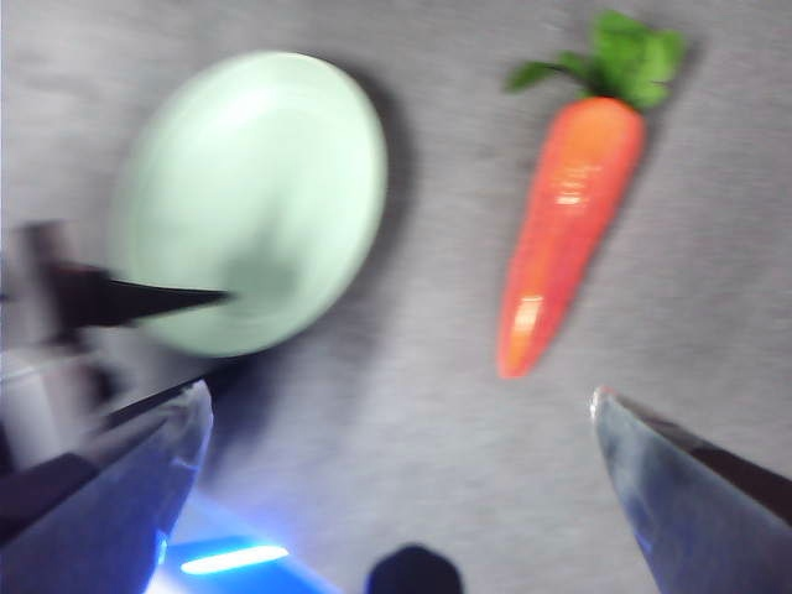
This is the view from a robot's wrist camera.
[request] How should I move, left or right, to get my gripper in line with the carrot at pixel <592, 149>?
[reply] Right.
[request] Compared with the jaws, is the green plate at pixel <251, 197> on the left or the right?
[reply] Left.
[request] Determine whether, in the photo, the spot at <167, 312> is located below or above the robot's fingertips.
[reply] Above.
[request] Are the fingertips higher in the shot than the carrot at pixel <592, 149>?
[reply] No.
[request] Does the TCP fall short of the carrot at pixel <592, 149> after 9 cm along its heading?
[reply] Yes.
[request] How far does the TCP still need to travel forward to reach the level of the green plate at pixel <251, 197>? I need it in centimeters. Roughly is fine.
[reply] 26 cm.
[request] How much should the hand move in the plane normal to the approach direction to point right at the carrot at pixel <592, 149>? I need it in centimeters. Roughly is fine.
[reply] Right: 9 cm, up: 4 cm.
